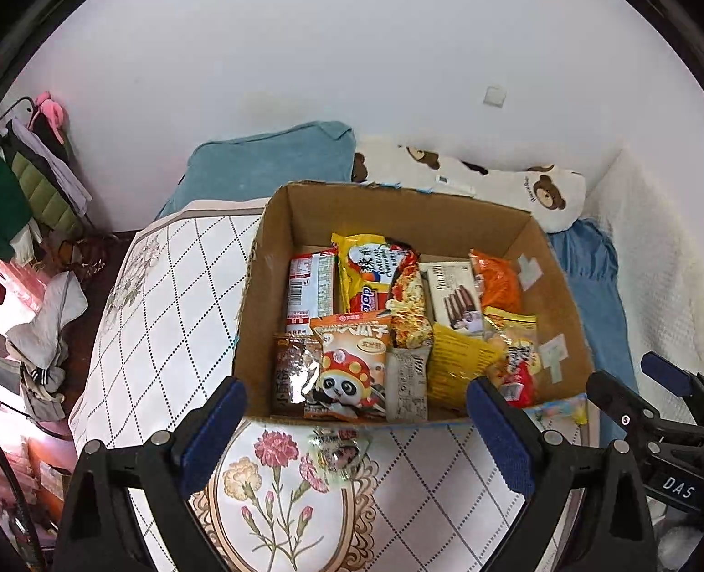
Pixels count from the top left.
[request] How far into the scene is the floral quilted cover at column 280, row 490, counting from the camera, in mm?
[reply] Around 211 millimeters
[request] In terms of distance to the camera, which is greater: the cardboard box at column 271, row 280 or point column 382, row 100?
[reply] Point column 382, row 100
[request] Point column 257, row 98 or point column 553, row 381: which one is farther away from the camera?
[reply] Point column 257, row 98
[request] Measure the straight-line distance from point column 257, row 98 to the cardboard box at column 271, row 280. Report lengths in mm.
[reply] Around 888 millimeters
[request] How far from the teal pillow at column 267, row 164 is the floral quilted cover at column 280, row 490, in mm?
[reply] Around 961 millimeters
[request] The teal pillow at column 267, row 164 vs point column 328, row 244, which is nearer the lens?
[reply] Point column 328, row 244
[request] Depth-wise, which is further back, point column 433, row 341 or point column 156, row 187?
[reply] Point column 156, row 187
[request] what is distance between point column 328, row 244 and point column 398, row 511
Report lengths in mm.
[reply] Around 318 millimeters
